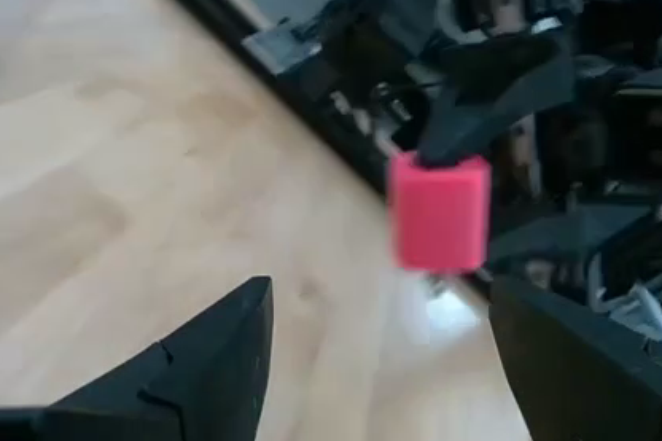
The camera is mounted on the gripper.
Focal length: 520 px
To grab the block seen at [440, 214], do I steer left or right? Reply in plain English. Don't guess: give "absent" if it isn't shown. To bring the tool in line with the block seen at [440, 214], nudge it right.
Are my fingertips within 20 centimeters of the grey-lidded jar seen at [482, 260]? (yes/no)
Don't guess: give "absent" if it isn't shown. absent
